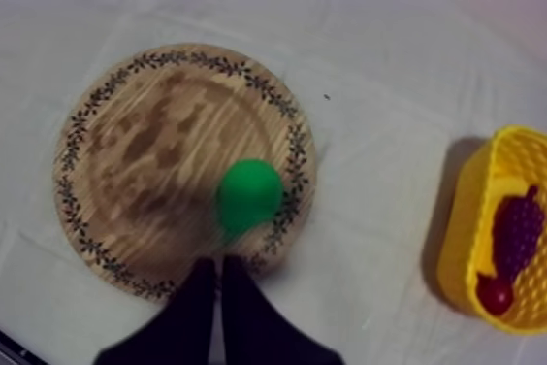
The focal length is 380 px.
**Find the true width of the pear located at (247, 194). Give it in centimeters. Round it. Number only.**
7

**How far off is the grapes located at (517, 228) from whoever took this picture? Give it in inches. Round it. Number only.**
14

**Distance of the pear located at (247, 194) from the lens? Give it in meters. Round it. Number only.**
0.36

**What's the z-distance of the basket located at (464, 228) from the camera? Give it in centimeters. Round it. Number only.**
33

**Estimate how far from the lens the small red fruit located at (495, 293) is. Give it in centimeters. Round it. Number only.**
35

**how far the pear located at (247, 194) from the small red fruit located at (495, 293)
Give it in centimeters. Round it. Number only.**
32

